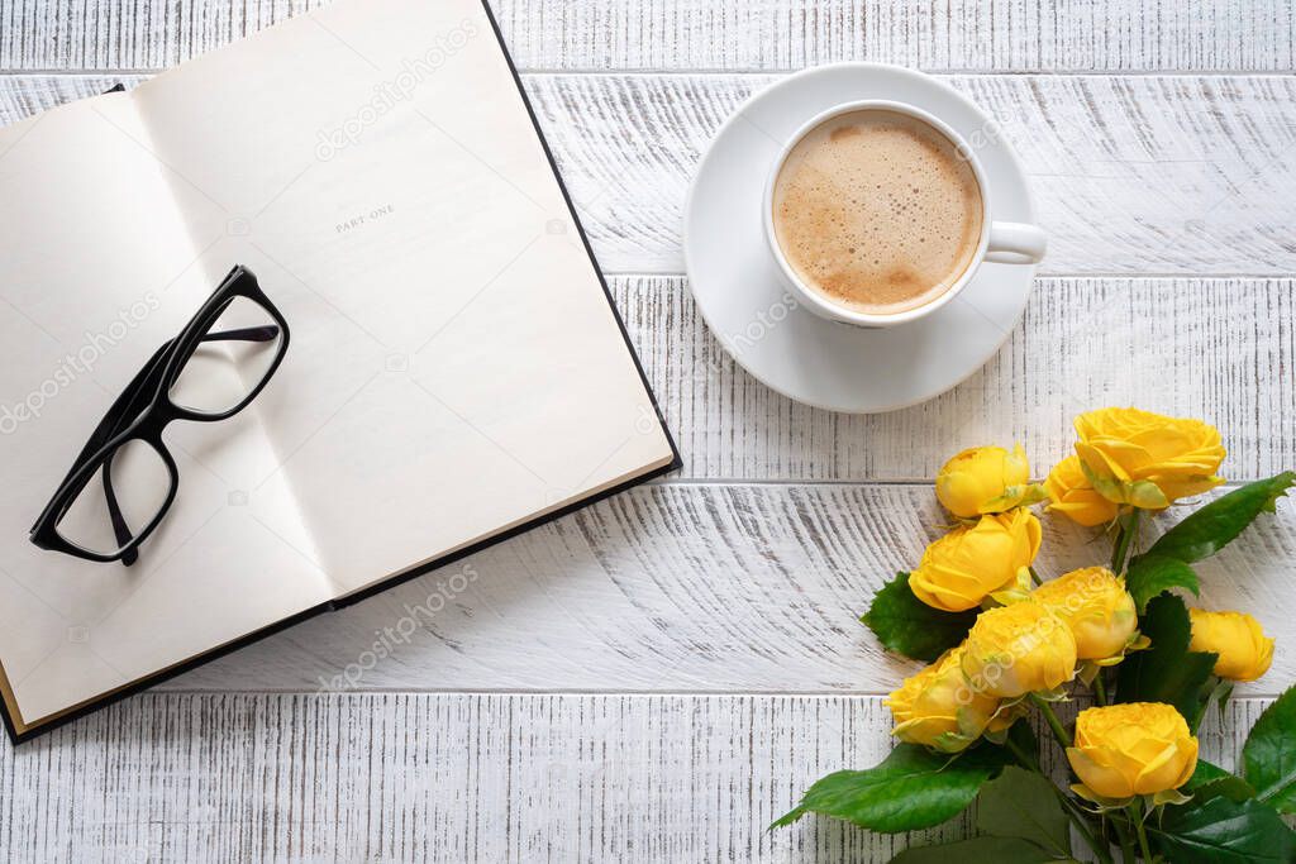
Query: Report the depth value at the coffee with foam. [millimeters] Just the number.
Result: 552
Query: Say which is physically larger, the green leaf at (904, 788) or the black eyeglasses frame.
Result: black eyeglasses frame
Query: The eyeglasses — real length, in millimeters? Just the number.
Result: 140
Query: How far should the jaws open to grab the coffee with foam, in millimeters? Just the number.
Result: 86
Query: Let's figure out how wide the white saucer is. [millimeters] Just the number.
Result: 148
